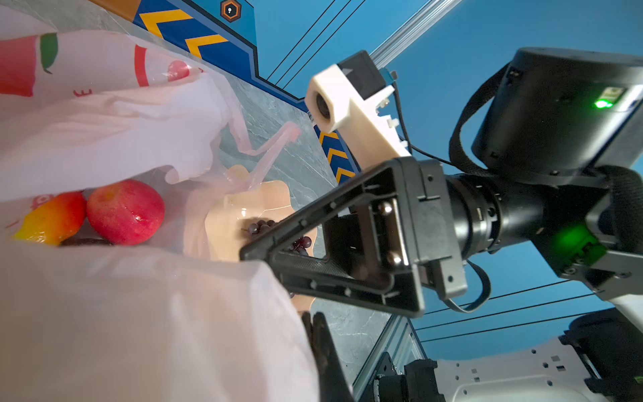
How far does the camera sit from the surface at [390, 350] in centimetres? Reply in plain English.
Answer: It's 58.3 centimetres away.
Tell me how far into the scene the surface at [291, 164] sits, measured from the camera. Measure in centimetres. Reply in plain English.
Answer: About 60.8 centimetres from the camera.
What's the camera's distance to the surface at [521, 320] in centimetres? Reply in plain English.
Answer: I'd estimate 58.3 centimetres.
How much distance separates the camera from the surface at [337, 297] in centimetres? Reply in plain English.
Answer: 10.0 centimetres.
Camera distance of the surface at [378, 122] in centimetres? Reply in plain English.
Answer: 14.1 centimetres.
What is the distance between the camera and the surface at [395, 204] in centimetres? Reply in plain English.
Answer: Roughly 10.4 centimetres from the viewpoint.
What distance is the surface at [274, 40] from the camera at in centimetres? Reply in plain English.
Answer: About 57.3 centimetres.
